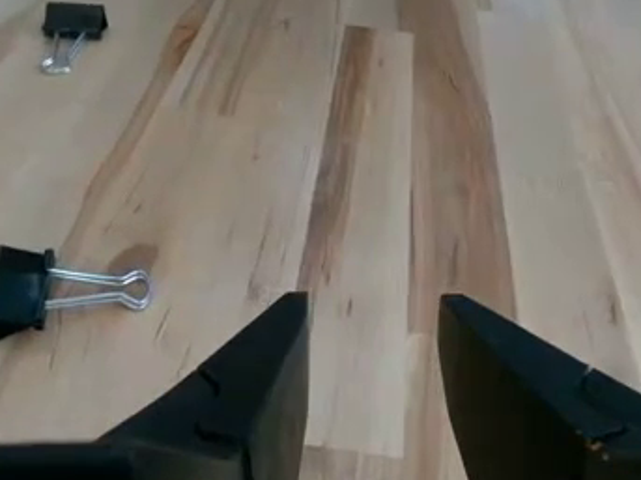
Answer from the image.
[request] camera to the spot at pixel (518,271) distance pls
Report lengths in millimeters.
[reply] 251
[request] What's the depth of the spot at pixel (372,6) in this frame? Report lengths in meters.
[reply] 0.402
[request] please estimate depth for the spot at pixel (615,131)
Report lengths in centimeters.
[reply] 32.7
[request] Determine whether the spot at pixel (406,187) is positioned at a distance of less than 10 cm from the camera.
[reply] No.
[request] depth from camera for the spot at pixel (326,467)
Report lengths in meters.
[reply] 0.186
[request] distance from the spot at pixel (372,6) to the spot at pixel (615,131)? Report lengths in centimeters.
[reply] 17.6
